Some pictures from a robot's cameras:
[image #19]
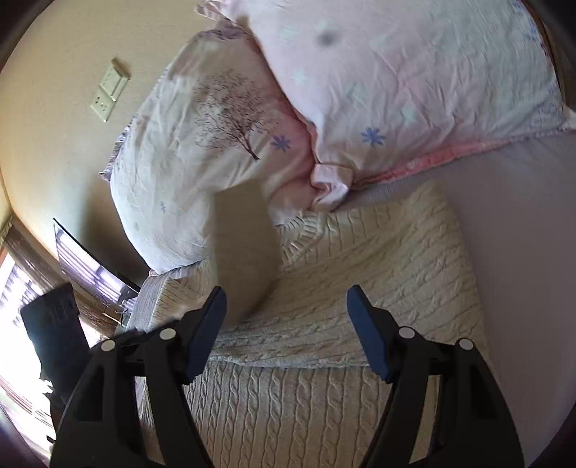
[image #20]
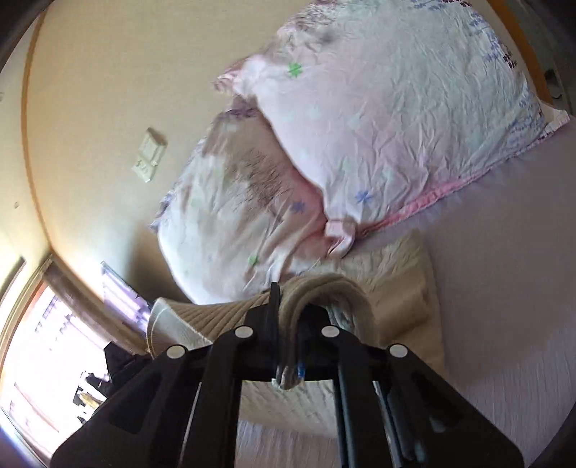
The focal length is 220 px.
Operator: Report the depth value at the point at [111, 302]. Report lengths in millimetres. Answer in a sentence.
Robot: The estimated depth of the point at [111, 302] from the camera is 2181 millimeters.
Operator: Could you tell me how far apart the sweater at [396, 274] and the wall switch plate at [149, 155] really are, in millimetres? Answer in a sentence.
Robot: The distance from the sweater at [396, 274] to the wall switch plate at [149, 155] is 683 millimeters.
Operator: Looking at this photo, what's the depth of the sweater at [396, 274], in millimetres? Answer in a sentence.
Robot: In camera coordinates, the sweater at [396, 274] has a depth of 231 millimeters.
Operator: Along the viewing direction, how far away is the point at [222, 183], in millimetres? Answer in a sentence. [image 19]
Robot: The distance between the lens and the point at [222, 183] is 300 millimeters.
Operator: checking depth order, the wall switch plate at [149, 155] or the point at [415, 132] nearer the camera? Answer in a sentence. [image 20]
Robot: Of the wall switch plate at [149, 155] and the point at [415, 132], nearest the camera position is the point at [415, 132].
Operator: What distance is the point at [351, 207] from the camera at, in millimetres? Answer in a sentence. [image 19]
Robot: The camera sees the point at [351, 207] at a depth of 261 millimeters.
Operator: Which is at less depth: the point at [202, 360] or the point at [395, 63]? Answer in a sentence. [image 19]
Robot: Of the point at [202, 360] and the point at [395, 63], the lower depth value goes to the point at [202, 360].
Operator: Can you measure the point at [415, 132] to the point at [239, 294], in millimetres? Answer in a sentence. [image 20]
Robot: Measured in 3D, the distance from the point at [415, 132] to the point at [239, 294] is 456 millimeters.
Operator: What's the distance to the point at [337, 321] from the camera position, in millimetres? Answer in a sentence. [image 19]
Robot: The z-distance from the camera to the point at [337, 321] is 178 millimeters.
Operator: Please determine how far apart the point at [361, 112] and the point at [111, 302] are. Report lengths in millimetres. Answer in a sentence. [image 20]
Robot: The straight-line distance between the point at [361, 112] and the point at [111, 302] is 3317 millimeters.
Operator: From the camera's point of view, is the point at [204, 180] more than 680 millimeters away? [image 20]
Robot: no
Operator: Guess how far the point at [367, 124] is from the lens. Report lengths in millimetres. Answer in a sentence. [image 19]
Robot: Measured from the camera, the point at [367, 124] is 199 millimeters away.
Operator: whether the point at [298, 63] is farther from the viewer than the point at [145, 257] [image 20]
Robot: no
